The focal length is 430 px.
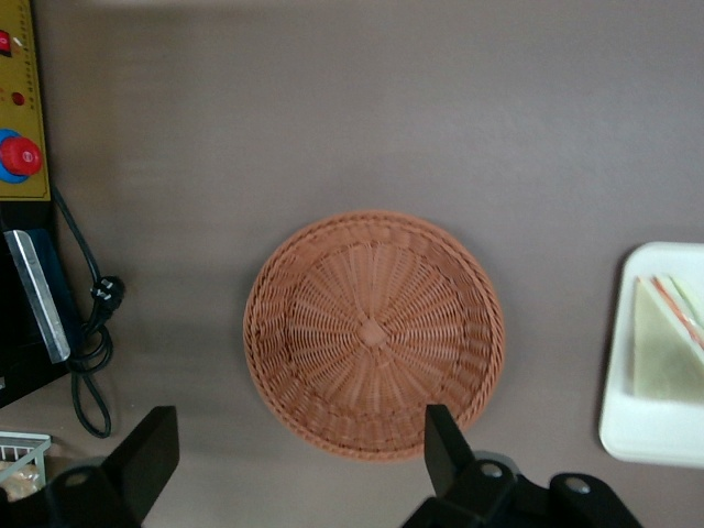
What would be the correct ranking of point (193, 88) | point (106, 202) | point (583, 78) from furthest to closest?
point (106, 202), point (193, 88), point (583, 78)

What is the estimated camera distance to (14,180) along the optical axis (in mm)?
472

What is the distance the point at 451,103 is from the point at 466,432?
40.0 centimetres

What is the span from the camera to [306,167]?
1.660ft

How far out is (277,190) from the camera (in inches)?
20.22

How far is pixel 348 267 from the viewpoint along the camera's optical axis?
0.508 m

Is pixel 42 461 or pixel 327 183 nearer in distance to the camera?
pixel 327 183

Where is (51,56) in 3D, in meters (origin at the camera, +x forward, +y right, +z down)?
(0.516, -0.369, -0.258)

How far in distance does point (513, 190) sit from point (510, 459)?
0.336m

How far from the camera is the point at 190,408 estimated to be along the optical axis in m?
0.572

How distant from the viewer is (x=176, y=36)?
498mm

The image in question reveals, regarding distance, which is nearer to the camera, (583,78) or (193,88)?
(583,78)

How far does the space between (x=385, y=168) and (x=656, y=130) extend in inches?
11.70

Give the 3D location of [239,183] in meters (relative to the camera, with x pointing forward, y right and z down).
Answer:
(0.517, -0.140, -0.105)

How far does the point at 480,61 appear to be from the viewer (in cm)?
46.9

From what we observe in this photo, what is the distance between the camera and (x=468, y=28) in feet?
1.527

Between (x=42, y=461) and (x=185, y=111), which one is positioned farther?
(x=42, y=461)

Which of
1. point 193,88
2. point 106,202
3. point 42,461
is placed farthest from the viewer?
point 42,461

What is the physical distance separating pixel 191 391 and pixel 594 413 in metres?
0.514

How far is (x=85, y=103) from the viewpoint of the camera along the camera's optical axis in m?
0.520

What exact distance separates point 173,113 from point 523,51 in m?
0.409

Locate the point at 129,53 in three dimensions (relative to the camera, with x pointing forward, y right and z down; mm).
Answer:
(506, -270, -258)

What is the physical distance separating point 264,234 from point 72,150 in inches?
10.48
